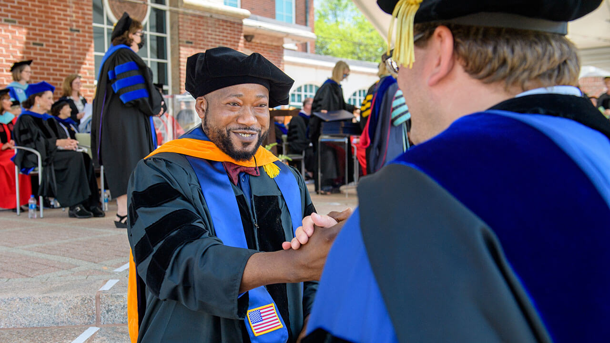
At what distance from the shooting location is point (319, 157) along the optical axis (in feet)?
27.8

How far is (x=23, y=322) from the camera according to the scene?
130 inches

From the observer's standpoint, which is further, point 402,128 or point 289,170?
point 402,128

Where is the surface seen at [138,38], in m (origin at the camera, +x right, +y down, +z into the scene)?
(-1.81, -1.45, 5.52)

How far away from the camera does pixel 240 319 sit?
5.02ft

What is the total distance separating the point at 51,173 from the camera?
6613mm

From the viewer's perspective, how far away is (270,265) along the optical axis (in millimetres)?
1389

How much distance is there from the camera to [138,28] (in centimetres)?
541

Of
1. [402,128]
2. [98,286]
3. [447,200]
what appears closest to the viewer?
[447,200]

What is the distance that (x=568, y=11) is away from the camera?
0.86m

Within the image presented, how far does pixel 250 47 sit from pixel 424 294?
15.3 meters

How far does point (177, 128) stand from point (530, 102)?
6.88 meters

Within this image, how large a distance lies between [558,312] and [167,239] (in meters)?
1.10

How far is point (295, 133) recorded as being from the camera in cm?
1020

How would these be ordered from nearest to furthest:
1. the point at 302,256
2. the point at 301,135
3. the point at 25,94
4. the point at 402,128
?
1. the point at 302,256
2. the point at 402,128
3. the point at 25,94
4. the point at 301,135

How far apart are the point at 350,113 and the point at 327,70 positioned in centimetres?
1459

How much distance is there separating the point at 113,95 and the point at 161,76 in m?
6.00

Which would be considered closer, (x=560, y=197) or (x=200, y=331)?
(x=560, y=197)

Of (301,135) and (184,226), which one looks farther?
(301,135)

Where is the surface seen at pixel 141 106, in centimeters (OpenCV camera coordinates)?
(-178, -71, 551)

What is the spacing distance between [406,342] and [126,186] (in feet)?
17.2

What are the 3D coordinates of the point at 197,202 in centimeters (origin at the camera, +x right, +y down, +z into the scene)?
(-36, 10, 169)

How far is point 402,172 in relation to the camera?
2.43ft
